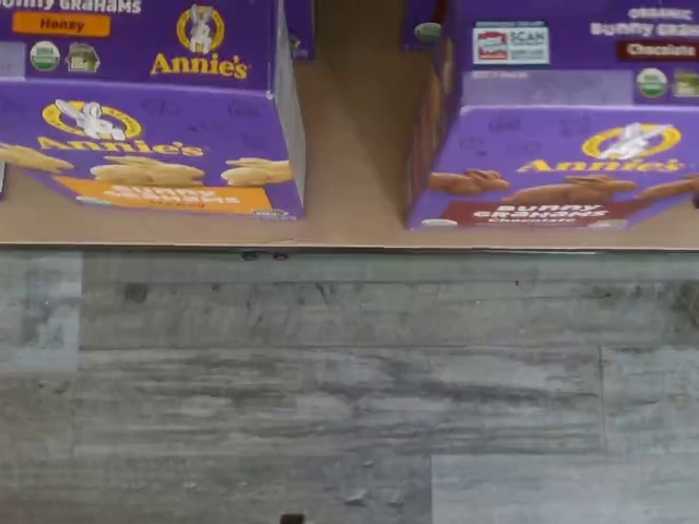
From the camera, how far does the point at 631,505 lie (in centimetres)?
46.2

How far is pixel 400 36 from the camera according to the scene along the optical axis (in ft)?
1.40

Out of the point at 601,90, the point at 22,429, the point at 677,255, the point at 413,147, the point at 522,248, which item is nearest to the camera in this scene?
the point at 601,90

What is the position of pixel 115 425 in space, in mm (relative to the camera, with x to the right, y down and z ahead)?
(-169, 105, 458)

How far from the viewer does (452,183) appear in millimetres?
305

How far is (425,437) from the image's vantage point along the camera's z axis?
463 mm

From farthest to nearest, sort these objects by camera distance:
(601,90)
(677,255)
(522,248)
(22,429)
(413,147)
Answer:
1. (677,255)
2. (22,429)
3. (522,248)
4. (413,147)
5. (601,90)

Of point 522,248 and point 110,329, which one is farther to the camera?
point 110,329

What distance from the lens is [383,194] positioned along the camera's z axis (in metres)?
0.42

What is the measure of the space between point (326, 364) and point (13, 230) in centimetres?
21.8

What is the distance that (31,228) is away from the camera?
408mm

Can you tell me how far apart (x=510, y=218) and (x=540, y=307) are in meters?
0.13

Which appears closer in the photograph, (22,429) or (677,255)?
(22,429)

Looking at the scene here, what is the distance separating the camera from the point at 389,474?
1.506 feet

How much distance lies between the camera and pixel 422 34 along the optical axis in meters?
0.41

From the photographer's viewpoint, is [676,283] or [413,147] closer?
[413,147]

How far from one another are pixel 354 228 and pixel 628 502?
0.27 metres

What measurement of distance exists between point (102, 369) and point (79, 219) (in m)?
0.11

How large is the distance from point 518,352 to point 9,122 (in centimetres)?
35.1

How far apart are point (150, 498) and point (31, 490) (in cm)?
8.1

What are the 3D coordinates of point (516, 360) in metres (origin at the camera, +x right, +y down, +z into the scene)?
(0.113, 0.062, 0.472)

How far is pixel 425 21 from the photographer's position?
39.4cm

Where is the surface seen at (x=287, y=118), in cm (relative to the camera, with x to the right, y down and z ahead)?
(-3.0, -6.5, 27.4)
